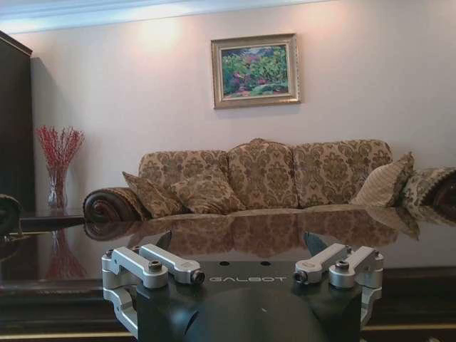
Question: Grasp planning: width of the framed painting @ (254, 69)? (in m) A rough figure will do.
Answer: 0.7 metres.

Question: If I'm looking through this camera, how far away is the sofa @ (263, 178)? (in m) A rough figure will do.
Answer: 2.1 metres.

